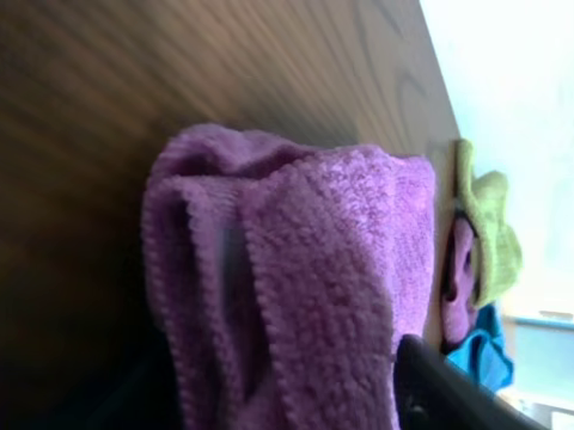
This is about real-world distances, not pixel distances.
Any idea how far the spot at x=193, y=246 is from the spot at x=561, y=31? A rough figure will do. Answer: Approximately 42 centimetres.
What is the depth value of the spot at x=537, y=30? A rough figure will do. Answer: It's 36 centimetres away.
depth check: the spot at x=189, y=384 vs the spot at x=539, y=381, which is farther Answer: The spot at x=539, y=381 is further away.
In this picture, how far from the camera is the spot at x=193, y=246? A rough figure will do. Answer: Its depth is about 8 centimetres.
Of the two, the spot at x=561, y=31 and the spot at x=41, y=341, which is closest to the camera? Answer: The spot at x=41, y=341.
